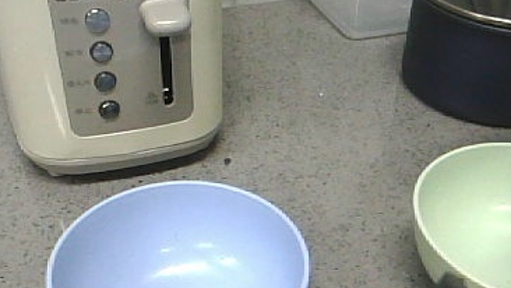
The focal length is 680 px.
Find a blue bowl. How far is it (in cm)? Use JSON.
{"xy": [178, 283], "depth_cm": 40.3}
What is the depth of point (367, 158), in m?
0.52
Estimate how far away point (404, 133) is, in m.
0.55
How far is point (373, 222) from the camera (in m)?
0.47
